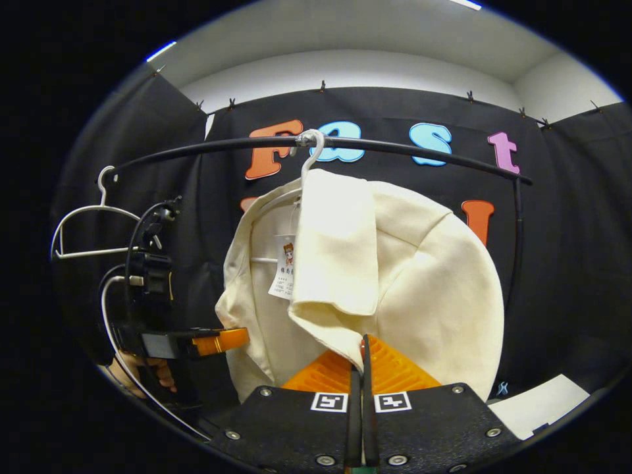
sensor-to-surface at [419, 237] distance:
16 cm.
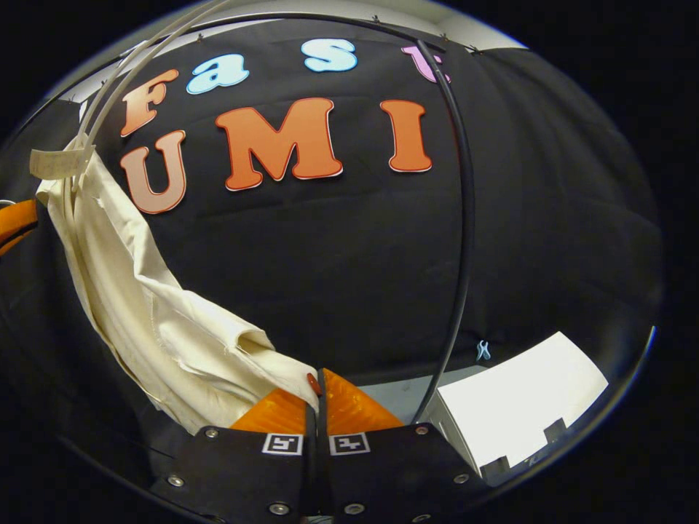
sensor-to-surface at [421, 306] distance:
78 cm.
